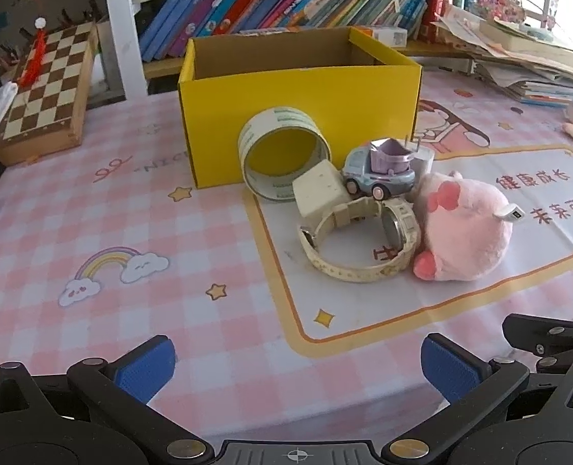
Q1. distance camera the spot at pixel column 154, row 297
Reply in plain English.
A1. The range from the camera to the spot at pixel column 154, row 297 is 11.1 in.

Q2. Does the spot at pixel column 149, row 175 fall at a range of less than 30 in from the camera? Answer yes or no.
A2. Yes.

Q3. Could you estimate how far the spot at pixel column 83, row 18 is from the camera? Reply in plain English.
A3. Judging by eye, the spot at pixel column 83, row 18 is 27.1 in from the camera.

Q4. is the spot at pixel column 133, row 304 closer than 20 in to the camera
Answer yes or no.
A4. Yes.

